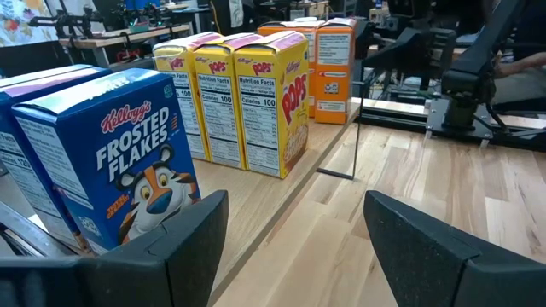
The along-axis distance from the fingertips to the blue cereal box @ column 103, row 128 works out to 3.9 centimetres.
In the gripper frame, the vertical correction needed to align with the blue cereal box @ column 103, row 128 is 2.1 centimetres up.
The lateral shift required before the jaws line up with the end yellow box @ column 271, row 63 is 1.3 centimetres to the left.
Measured from the fingertips, the orange box @ column 336, row 30 is 27.3 centimetres away.
To be level with the end yellow box @ column 271, row 63, the gripper must still advance 13.5 centimetres.
